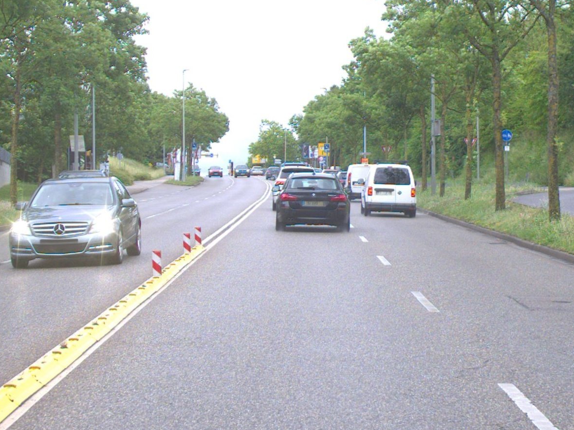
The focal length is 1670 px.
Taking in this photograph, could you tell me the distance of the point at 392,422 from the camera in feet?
32.9

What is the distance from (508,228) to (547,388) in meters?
29.6

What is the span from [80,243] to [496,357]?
14150 mm

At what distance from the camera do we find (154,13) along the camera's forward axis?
66.9 metres

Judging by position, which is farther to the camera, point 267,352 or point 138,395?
point 267,352

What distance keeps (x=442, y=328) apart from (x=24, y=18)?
31.0m

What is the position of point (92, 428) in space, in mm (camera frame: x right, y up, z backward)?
(-1130, -1232, -9739)

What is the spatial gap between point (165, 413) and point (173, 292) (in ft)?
33.6

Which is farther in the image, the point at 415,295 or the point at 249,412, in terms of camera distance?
the point at 415,295

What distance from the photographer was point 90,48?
55.4 metres

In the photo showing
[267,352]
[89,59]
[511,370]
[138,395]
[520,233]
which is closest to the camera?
[138,395]

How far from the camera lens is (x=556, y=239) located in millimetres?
33850

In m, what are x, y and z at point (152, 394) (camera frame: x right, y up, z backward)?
(-0.90, -1.20, -11.26)

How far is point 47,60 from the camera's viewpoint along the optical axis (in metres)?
56.1

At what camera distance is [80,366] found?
12635 mm

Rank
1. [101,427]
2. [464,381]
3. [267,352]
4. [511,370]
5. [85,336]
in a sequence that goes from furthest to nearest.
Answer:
[85,336] → [267,352] → [511,370] → [464,381] → [101,427]

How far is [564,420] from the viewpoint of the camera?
10519 mm

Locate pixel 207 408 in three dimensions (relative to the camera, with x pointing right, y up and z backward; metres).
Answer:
(-0.51, -1.23, -10.65)

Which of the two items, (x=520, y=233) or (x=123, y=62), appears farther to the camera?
(x=123, y=62)

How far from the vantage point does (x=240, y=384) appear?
11883mm

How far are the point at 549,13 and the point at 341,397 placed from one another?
115 feet

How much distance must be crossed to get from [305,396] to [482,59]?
45816 mm

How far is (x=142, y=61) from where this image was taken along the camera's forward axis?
65.7 m
